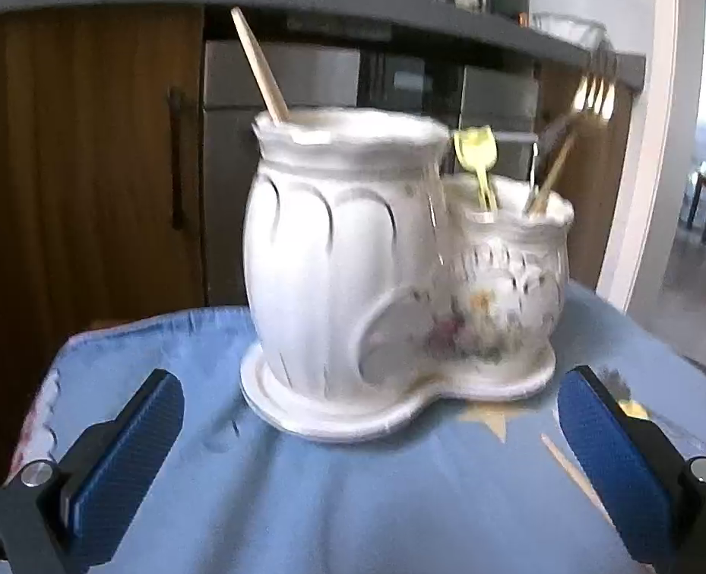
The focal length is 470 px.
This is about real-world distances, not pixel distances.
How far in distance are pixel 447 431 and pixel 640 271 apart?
1.110 metres

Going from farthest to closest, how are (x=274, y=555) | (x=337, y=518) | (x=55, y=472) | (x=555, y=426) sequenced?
(x=555, y=426) → (x=337, y=518) → (x=274, y=555) → (x=55, y=472)

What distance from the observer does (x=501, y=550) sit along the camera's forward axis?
0.556 ft

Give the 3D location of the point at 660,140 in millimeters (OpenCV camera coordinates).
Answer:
(755, -344, 924)

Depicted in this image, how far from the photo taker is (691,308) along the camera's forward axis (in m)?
1.588

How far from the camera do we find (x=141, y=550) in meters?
0.150

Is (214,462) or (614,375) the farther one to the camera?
(614,375)

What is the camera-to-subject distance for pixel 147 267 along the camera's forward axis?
50.2cm

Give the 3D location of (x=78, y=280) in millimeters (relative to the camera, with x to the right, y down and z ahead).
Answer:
(-307, -2, 461)

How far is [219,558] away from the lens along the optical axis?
15.6 centimetres

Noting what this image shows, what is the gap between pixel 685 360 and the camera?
297 millimetres

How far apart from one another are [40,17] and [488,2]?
1.117m

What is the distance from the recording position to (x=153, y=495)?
177mm

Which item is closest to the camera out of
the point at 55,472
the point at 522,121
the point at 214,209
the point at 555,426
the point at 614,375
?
the point at 55,472

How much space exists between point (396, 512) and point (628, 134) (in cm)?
116.1

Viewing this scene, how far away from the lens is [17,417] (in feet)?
1.545

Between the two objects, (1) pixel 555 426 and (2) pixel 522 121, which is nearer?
(1) pixel 555 426

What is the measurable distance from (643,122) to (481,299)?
1073mm

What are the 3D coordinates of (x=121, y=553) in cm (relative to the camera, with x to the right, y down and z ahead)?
(-9.0, 10.7, 14.6)

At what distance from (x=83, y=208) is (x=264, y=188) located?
14.12 inches

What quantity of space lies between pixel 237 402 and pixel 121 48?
37.8cm

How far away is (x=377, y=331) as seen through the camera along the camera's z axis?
18.9 cm

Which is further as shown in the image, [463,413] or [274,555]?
[463,413]
